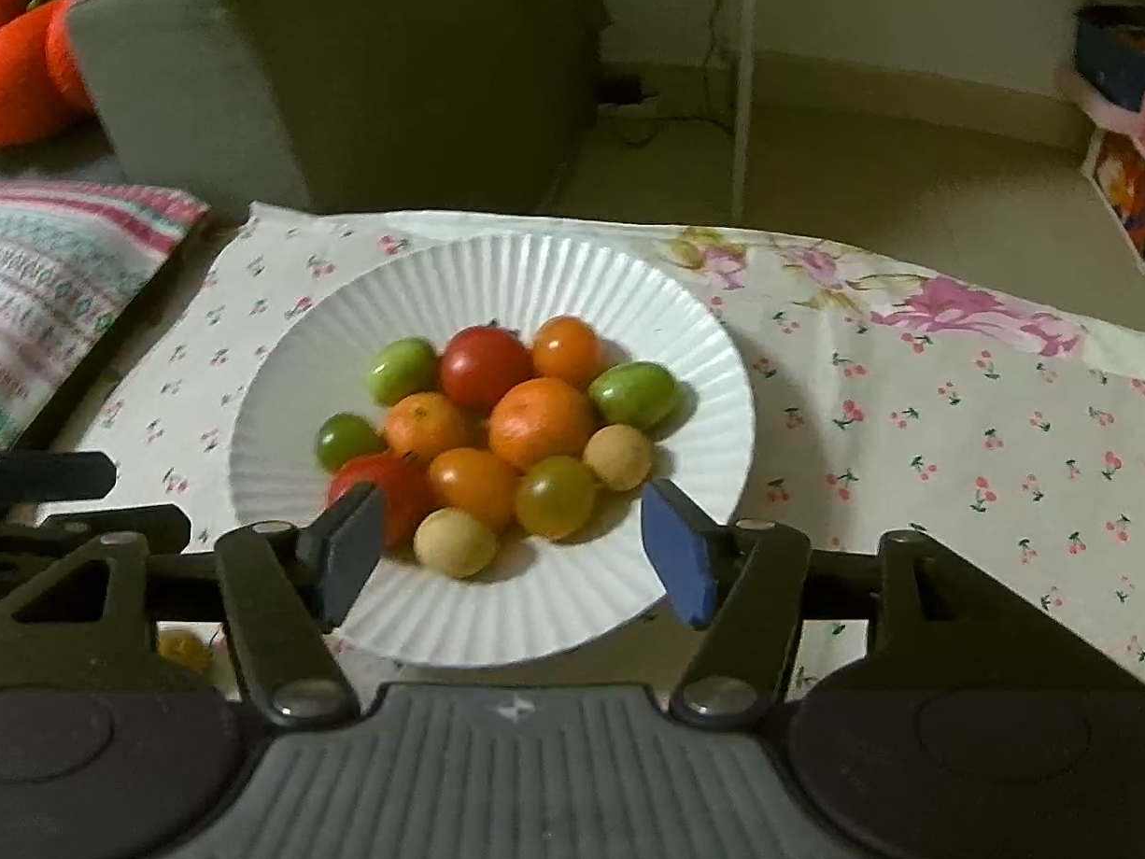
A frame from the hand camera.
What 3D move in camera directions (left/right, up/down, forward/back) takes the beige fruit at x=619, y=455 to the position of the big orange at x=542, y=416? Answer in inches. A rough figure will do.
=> left by 1, up by 0, forward by 1
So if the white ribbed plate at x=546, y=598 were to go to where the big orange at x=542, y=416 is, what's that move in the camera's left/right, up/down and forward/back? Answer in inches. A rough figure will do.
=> left by 0, up by 2, forward by 2
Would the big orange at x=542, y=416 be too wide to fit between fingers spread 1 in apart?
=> Yes.
